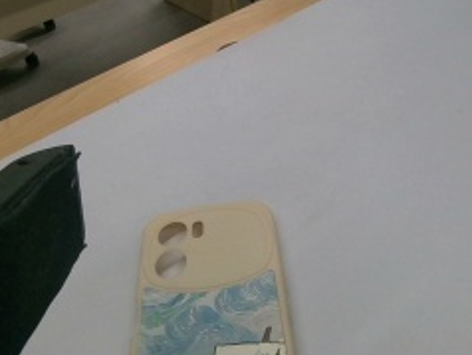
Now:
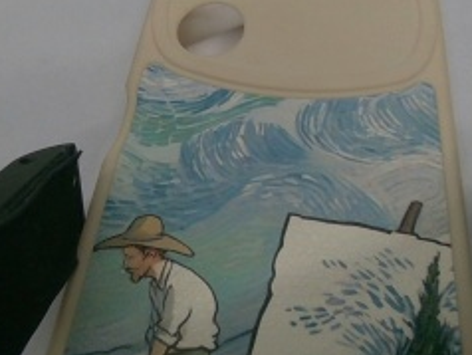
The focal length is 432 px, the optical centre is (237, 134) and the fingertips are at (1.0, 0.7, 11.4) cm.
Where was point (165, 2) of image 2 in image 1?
[147, 254]
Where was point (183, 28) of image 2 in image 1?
[157, 266]
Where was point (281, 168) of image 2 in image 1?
[210, 325]
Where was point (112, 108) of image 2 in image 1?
[128, 313]
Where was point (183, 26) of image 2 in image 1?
[157, 265]
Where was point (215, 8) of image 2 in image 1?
[171, 252]
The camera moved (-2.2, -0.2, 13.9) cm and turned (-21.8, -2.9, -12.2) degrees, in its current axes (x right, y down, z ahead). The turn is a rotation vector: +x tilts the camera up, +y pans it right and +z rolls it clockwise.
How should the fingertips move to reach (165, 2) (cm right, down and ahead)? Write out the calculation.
Match in image 1: (147, 254)
Lens distortion: small
Without the rotation = (147, 254) rotated by (21.8, 2.9, 12.2) degrees = (166, 69)
Parallax in y = 69 − 2 = 67 px
Pixels from centre = 69 − 134 = -65 px
Depth = (focal length × move down − pixels from centre × move ahead) ÷ parallax = (432 × (-0.2) − (-65) × 13.9) ÷ 67 = (-86.4 − (-903.5)) ÷ 67 = 817.1 ÷ 67 = 12.2 cm
Right of the camera = (x − centre x) × depth ÷ focal length = (165 − 237) × 12.2 ÷ 432 = -2.0 cm
Down from the camera = (y − centre y) × depth ÷ focal length = (2 − 134) × 12.2 ÷ 432 = -3.7 cm
Offset = (right, down, depth) − fingertips = (-2.0, -3.7, 12.2) − (1.0, 0.7, 11.4) = (-3.0, -4.4, 0.8) cm
If I closed now, would that point be between the fingertips? no
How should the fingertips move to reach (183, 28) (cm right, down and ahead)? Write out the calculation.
Match in image 1: (157, 266)
Lens distortion: small
Without the rotation = (157, 266) rotated by (21.8, 2.9, 12.2) degrees = (174, 82)
Parallax in y = 82 − 28 = 54 px
Pixels from centre = 82 − 134 = -52 px
Depth = (focal length × move down − pixels from centre × move ahead) ÷ parallax = (432 × (-0.2) − (-52) × 13.9) ÷ 54 = (-86.4 − (-722.8)) ÷ 54 = 636.4 ÷ 54 = 11.8 cm
Right of the camera = (x − centre x) × depth ÷ focal length = (183 − 237) × 11.8 ÷ 432 = -1.5 cm
Down from the camera = (y − centre y) × depth ÷ focal length = (28 − 134) × 11.8 ÷ 432 = -2.9 cm
Offset = (right, down, depth) − fingertips = (-1.5, -2.9, 11.8) − (1.0, 0.7, 11.4) = (-2.5, -3.6, 0.4) cm
If I closed now, would that point be between the fingertips? no
